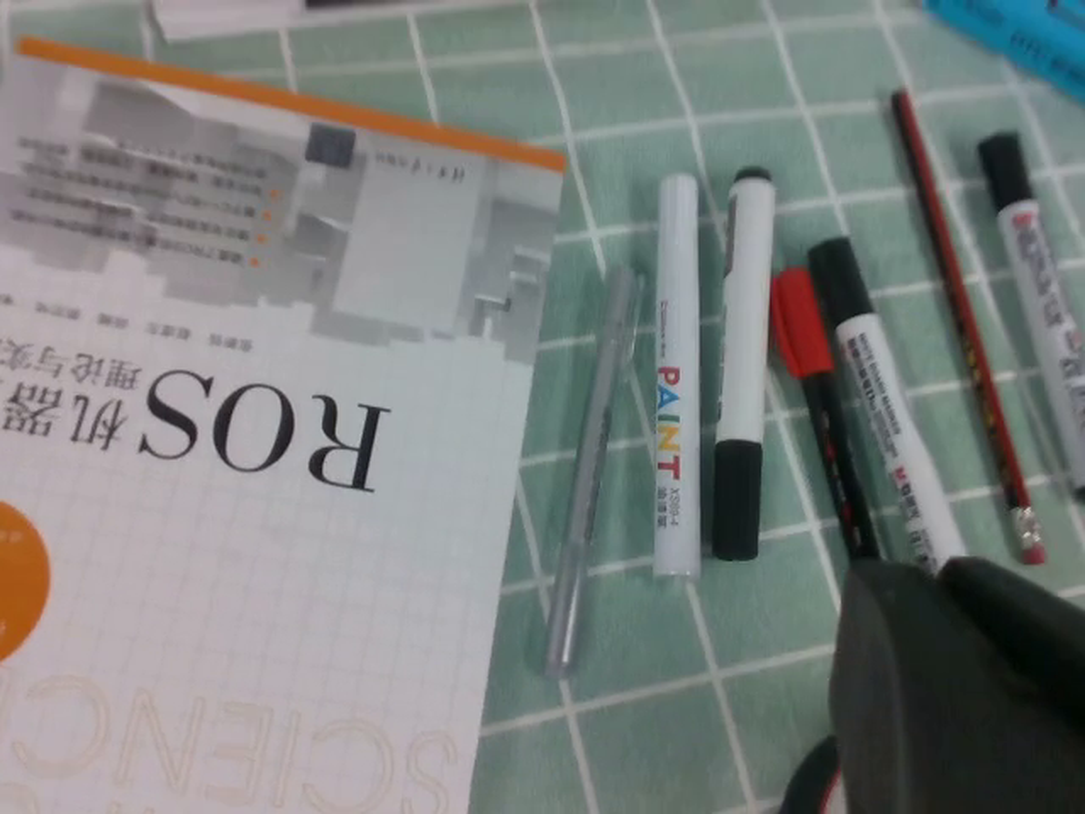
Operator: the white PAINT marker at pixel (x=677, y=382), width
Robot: 1.4 centimetres
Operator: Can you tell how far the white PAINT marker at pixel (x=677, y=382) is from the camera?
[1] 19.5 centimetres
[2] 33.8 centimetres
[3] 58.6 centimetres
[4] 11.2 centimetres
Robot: 2
